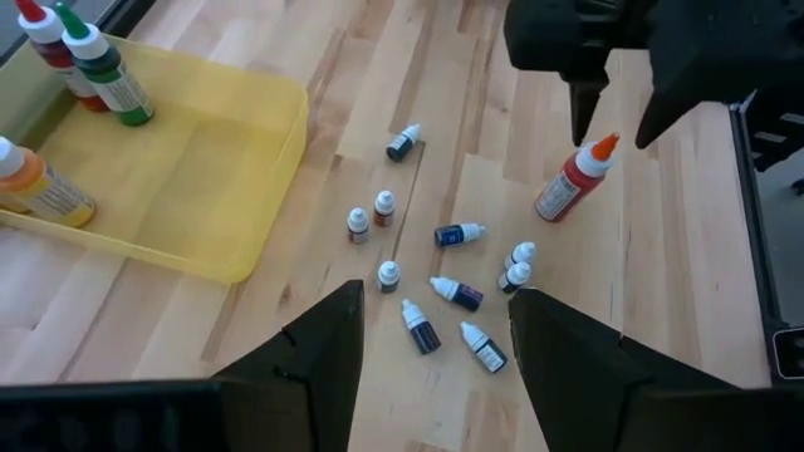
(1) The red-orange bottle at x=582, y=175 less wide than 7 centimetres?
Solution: yep
